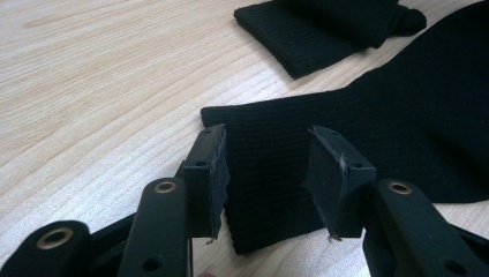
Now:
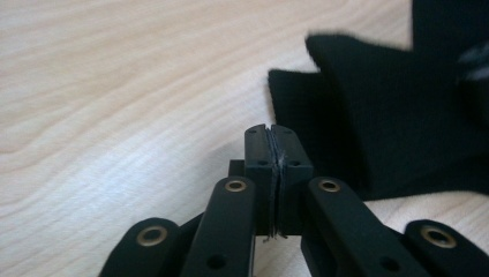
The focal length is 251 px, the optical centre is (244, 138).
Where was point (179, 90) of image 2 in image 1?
[113, 134]
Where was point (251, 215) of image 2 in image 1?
on the gripper
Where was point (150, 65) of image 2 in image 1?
[83, 110]
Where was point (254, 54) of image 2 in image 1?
[190, 88]
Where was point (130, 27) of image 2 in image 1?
[62, 72]
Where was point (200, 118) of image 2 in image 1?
[135, 161]
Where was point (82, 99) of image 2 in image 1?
[7, 155]
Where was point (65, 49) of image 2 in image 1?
out of view
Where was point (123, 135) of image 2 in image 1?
[53, 189]
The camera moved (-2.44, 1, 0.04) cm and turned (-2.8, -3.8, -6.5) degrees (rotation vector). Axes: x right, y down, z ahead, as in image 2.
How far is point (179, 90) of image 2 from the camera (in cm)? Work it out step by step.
Match in image 1: (113, 134)
Lens distortion: small
Without the rotation = (113, 134) rotated by (2.8, 3.8, 6.5) degrees = (135, 109)
Parallax in x = 135 - 179 = -44 px
Pixels from centre = 135 - 244 = -109 px
Depth = (focal length * move right - pixels from centre * move ahead) / parallax = (251 * (-2.44) - (-109) * 0.04) / (-44) = (-612.44 - (-4.36)) / (-44) = -608.08 / (-44) = 13.8 cm
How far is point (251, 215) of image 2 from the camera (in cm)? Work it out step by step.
Match in image 1: it moves with the camera, so can't triangulate
Estimated depth: about 6.0 cm
